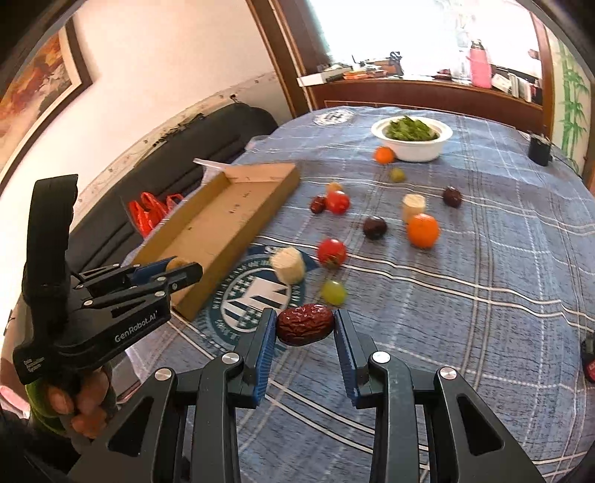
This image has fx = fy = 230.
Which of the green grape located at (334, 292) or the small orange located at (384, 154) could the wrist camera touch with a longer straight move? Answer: the small orange
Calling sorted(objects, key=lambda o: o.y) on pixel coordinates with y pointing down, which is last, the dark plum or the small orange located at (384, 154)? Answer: the dark plum
